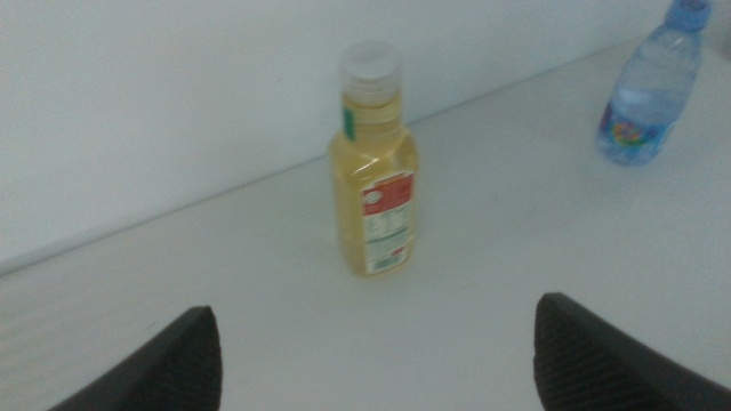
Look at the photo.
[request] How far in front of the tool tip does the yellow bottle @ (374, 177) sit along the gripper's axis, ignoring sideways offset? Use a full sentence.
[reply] Only counting the approach direction, the yellow bottle @ (374, 177) is forward of the fingertip plane by 0.248 m.
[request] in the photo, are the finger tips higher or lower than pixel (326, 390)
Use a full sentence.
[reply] The finger tips are higher in the photo.
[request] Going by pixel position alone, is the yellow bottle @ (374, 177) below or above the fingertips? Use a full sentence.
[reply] In the photo, the yellow bottle @ (374, 177) is above the fingertips.
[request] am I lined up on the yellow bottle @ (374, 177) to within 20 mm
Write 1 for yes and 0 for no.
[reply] 0
